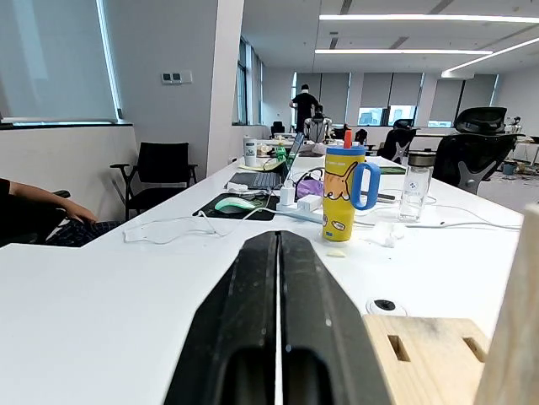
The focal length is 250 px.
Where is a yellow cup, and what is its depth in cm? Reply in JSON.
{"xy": [345, 164], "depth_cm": 53.1}
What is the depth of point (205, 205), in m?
0.83
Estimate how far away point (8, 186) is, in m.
0.97
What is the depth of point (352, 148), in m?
0.54
